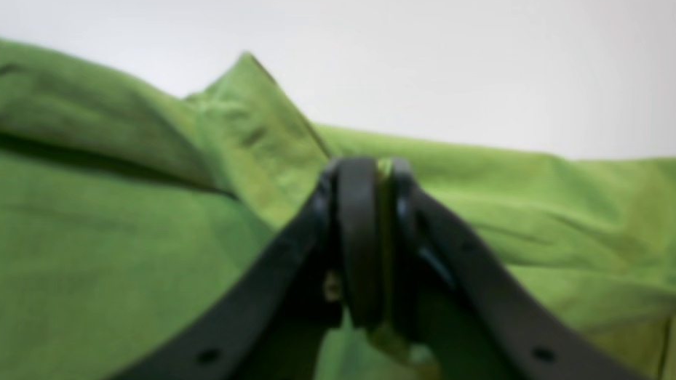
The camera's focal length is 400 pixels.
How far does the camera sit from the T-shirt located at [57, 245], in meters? 0.153
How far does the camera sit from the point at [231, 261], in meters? 0.147
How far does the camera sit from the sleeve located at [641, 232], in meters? 0.137
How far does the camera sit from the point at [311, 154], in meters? 0.149
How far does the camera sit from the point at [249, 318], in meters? 0.065
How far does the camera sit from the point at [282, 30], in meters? 0.172
